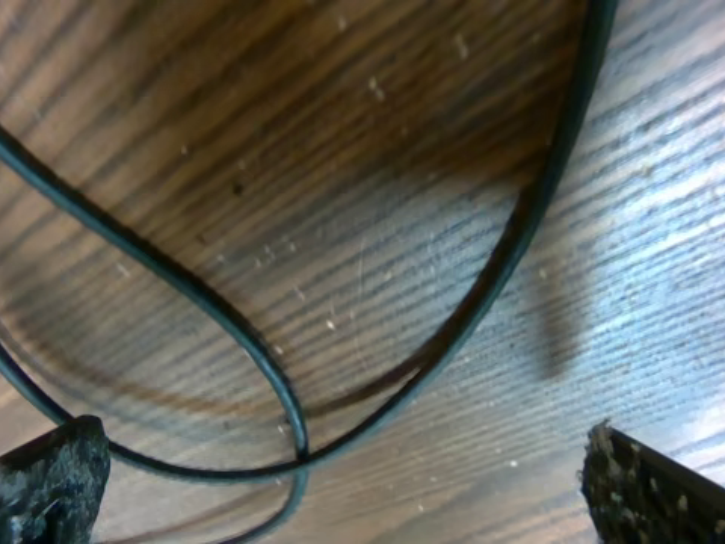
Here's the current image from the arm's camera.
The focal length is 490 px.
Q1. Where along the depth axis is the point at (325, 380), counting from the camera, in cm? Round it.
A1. That's 11 centimetres.

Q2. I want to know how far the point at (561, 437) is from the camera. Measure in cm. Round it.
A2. Looks like 12 centimetres.

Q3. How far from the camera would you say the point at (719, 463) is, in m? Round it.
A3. Close to 0.12 metres.

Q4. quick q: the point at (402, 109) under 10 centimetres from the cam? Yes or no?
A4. Yes

